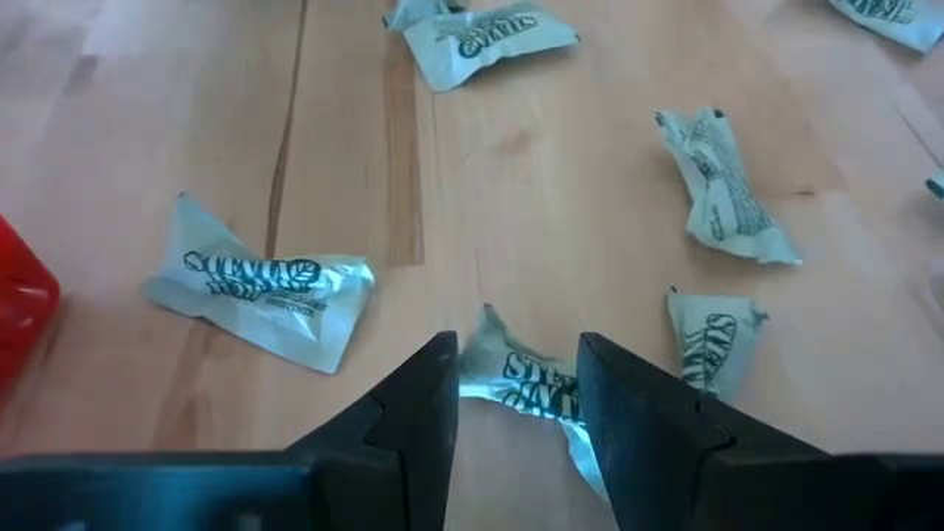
<question>For someone behind the camera facing the same way, is the red basket at (27, 280) on their left-hand side?</question>
<answer>yes</answer>
<question>In which direction, right or left, would the crinkled packet at (286, 303) travel across the frame if it were taken away from the middle?</question>
<answer>left</answer>
<question>From the camera's view, is it false that the crinkled packet at (286, 303) is to the right of the gripper?</question>
<answer>yes</answer>
